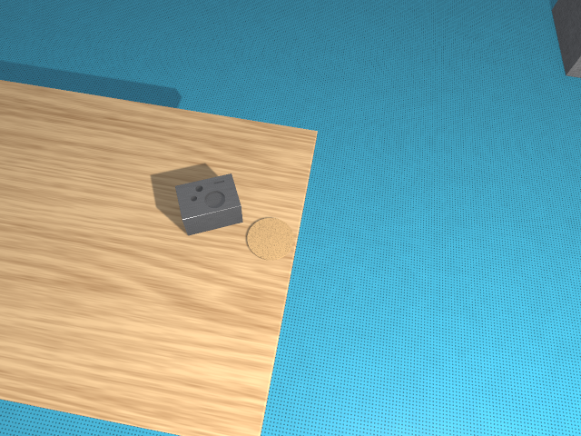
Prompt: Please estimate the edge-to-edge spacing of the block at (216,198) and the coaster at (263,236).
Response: About 0.8 inches

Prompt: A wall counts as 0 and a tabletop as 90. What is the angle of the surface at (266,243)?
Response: About 90°

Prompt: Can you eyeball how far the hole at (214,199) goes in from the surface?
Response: About 0.3 inches

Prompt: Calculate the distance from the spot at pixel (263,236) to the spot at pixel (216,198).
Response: About 4.4 inches

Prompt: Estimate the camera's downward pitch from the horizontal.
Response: About 60°

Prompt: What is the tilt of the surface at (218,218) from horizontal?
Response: About 90°

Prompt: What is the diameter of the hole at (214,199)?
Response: About 1.4 inches

